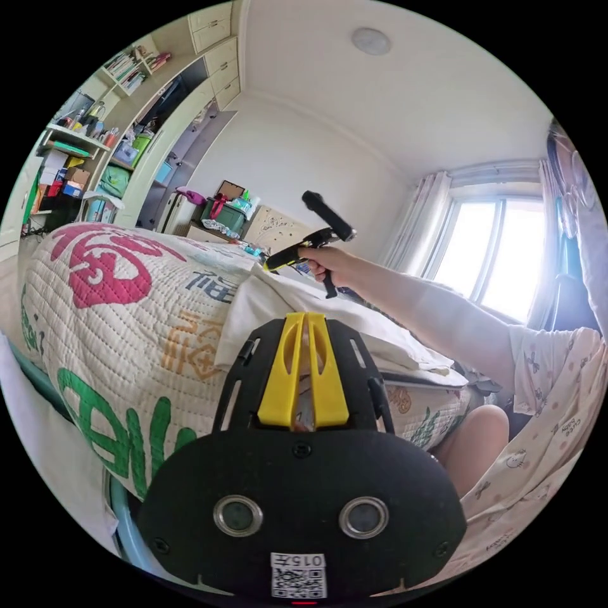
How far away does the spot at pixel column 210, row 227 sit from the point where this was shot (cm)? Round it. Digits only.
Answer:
313
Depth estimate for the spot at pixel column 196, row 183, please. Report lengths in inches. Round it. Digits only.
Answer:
132
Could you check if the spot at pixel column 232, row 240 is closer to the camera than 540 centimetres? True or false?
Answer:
True
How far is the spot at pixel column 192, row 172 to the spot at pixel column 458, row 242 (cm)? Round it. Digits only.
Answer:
701
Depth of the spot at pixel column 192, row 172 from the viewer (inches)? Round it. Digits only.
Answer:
124
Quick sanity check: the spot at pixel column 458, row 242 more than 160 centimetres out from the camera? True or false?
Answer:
True
